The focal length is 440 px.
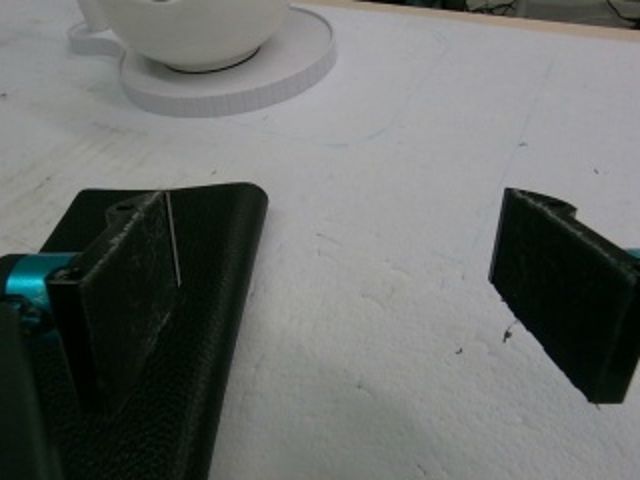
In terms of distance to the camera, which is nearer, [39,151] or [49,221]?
[49,221]

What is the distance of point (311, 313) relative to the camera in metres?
0.173

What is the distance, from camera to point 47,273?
7.8 cm

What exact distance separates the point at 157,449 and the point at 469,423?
0.312 ft

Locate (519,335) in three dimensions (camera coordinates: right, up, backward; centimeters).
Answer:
(7.2, -3.4, -16.0)

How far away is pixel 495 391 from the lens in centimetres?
14.6

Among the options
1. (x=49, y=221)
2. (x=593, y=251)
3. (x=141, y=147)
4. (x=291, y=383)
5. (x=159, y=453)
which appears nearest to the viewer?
(x=593, y=251)

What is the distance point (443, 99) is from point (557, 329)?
0.223 m

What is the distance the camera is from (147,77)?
1.009ft

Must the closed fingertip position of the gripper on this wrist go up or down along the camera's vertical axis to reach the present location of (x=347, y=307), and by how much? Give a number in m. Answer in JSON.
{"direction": "down", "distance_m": 0.020}

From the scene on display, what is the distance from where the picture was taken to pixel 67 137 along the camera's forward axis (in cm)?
28.1

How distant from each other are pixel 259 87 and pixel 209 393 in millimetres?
210

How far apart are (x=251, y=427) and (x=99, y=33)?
384 millimetres

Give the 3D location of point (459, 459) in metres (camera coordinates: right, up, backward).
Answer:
(0.042, -0.066, -0.133)

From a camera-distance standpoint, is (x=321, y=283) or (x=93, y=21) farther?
(x=93, y=21)

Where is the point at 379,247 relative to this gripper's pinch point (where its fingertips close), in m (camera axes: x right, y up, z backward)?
(0.023, 0.003, -0.082)

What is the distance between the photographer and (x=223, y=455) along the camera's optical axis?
137mm

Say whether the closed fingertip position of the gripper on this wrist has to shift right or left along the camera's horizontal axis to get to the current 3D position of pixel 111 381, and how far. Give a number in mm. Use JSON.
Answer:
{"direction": "left", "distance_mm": 40}

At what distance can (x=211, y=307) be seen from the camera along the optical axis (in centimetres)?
15.2

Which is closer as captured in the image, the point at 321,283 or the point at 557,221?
the point at 557,221

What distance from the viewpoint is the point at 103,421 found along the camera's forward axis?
0.126 metres

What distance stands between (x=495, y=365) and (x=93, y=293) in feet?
0.436

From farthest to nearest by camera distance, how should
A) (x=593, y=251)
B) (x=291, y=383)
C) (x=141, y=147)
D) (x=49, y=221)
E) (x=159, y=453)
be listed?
(x=141, y=147) → (x=49, y=221) → (x=291, y=383) → (x=159, y=453) → (x=593, y=251)

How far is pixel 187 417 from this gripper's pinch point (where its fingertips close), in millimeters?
64

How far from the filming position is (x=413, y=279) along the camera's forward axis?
18.2 centimetres

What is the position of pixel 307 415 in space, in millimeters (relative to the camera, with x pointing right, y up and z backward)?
(-4, -58, -145)

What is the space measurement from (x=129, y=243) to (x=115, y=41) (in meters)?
0.352
